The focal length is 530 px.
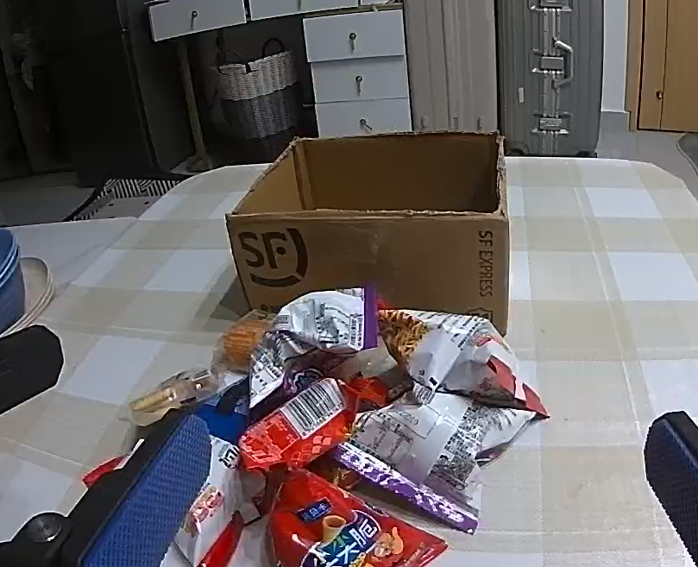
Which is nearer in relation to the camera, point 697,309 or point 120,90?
point 697,309

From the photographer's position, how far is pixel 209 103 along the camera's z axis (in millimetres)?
2109

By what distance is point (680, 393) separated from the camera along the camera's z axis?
29.6cm

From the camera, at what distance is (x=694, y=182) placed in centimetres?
158.0

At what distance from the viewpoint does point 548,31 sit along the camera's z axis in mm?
1508

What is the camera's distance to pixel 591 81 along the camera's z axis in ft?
5.14

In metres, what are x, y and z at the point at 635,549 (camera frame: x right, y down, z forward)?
(0.140, 0.138, 0.217)

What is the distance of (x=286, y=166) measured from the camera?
47.5cm

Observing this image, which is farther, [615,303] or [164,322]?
[164,322]

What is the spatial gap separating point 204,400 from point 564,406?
0.23 m

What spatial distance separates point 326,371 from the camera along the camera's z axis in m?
0.28

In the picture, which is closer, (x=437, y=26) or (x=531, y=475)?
(x=531, y=475)

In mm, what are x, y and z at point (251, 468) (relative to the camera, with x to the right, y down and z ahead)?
(-47, 86, 236)

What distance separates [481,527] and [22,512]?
30.0 cm

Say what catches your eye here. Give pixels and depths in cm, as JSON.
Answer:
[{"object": "silver-and-purple packet", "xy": [317, 337], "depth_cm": 28.1}, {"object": "red cone-snack packet", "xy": [347, 561], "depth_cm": 21.9}]

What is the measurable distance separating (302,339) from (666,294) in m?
0.30

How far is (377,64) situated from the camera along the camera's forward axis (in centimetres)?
174.2

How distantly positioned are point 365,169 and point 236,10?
1.55 m
